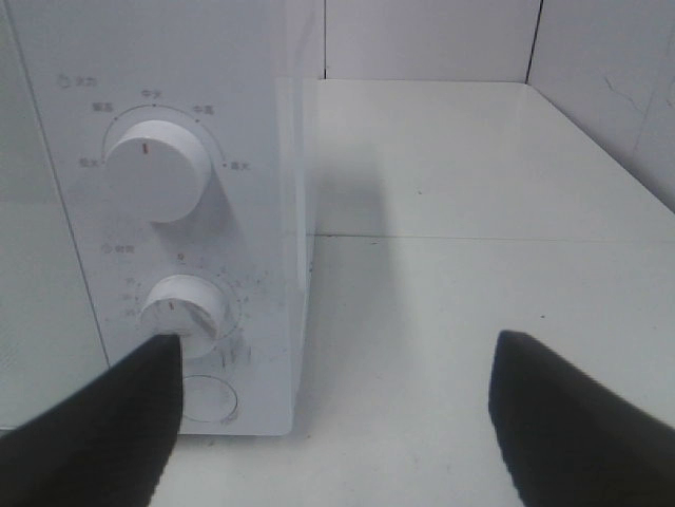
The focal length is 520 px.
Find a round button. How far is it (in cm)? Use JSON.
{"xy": [158, 166], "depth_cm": 19.9}
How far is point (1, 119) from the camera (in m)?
0.21
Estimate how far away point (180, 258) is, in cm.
23.9
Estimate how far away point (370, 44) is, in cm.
99.5
